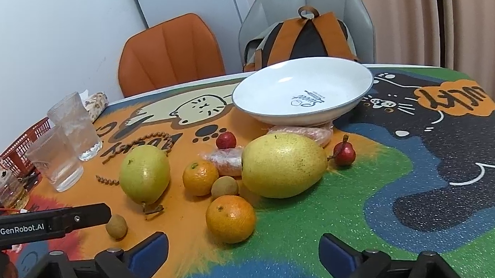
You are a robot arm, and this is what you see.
* **depth of the red basket at <14, 157> (centimetres):** 49.7
* **camera depth of the big yellow fruit at <281, 164> (centimetres):** 22.0
* **distance between the red basket at <14, 157> and the white plate at <307, 91> (centimetres):** 70.5
